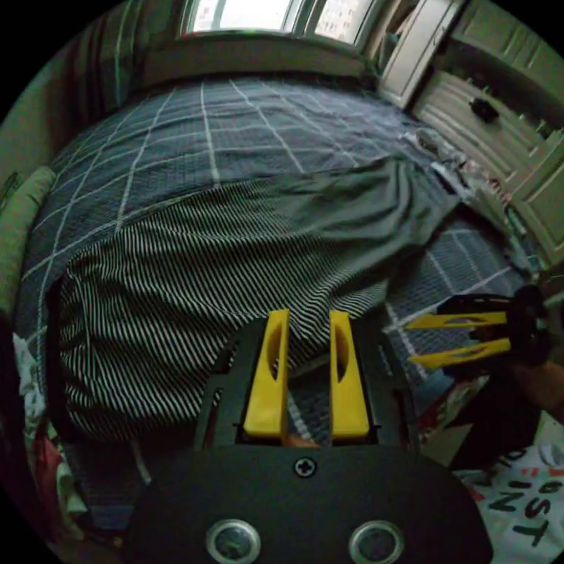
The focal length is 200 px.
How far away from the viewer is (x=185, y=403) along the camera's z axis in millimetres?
221

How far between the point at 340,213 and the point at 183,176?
397 mm

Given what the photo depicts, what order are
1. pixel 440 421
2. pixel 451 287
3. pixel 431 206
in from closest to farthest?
pixel 440 421 → pixel 451 287 → pixel 431 206

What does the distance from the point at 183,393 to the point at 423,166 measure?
1247 millimetres

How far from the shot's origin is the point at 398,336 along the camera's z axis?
31.8 cm

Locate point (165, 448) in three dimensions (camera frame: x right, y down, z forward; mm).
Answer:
(-165, 208, 184)

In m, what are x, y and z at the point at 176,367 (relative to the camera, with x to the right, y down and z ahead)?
(-0.149, 0.111, 0.244)

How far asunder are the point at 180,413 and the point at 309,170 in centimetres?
62.6

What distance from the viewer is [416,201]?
0.586m

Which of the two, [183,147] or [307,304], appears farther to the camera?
[183,147]

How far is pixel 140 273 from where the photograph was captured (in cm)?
30.3

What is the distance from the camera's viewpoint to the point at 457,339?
1.084 ft

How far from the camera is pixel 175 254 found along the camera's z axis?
1.090ft

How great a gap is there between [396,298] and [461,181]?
2.782 ft

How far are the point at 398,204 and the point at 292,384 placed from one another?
0.589 meters

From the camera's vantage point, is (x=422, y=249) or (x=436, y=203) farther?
(x=436, y=203)

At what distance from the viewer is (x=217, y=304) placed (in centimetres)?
29.7

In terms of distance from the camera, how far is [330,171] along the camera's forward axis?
1.823 ft

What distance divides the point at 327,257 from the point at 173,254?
275 millimetres

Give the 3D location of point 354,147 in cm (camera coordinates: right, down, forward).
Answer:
(28.0, -57.6, 72.1)

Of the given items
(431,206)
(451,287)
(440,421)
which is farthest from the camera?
(431,206)

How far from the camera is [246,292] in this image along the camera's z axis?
12.34 inches

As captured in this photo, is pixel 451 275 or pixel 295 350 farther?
pixel 451 275
